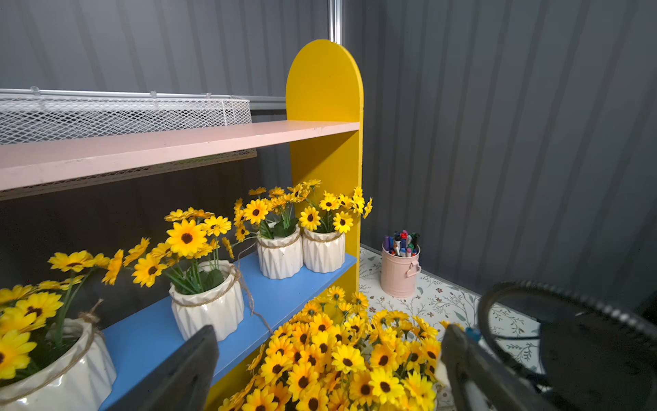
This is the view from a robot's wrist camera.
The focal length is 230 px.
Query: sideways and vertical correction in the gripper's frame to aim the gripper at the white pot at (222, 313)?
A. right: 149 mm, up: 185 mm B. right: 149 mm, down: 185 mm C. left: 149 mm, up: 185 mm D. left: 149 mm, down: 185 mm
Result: D.
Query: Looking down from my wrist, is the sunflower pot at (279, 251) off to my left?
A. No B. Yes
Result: B.
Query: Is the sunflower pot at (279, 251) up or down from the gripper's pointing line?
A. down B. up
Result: A.
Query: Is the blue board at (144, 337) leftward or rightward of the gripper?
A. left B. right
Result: A.
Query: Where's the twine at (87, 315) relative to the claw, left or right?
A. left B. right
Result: A.
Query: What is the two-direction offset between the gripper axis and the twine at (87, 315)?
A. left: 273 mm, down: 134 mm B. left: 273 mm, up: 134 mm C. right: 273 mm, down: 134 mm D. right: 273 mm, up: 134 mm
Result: A.
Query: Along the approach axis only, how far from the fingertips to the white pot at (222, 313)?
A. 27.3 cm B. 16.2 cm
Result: B.
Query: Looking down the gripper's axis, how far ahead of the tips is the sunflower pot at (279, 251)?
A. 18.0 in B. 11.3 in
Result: B.
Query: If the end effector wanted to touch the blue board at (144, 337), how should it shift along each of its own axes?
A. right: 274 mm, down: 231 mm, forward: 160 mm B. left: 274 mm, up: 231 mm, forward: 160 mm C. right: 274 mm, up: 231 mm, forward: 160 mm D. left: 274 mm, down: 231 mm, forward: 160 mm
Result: D.
